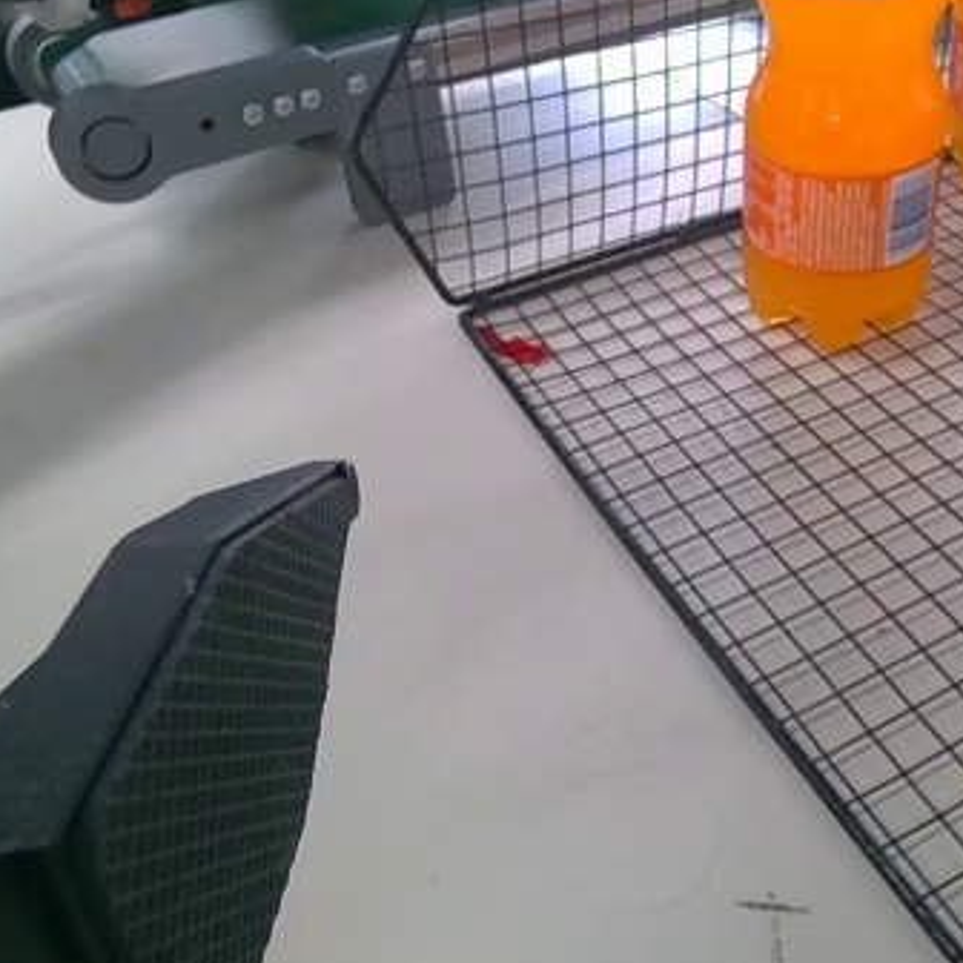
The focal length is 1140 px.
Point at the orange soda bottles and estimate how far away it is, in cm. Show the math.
Position in the image: (846, 107)
Edges: (760, 64), (937, 74)
Size in the image = √((937 − 760)² + (74 − 64)²) = 177 px
Real size ≈ 5.2 cm
Depth = focal length × real size ÷ size in the image = 1140 × 5.2 ÷ 177 = 33.5 cm
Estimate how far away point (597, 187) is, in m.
0.481
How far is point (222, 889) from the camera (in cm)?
7.0
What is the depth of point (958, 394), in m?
0.365
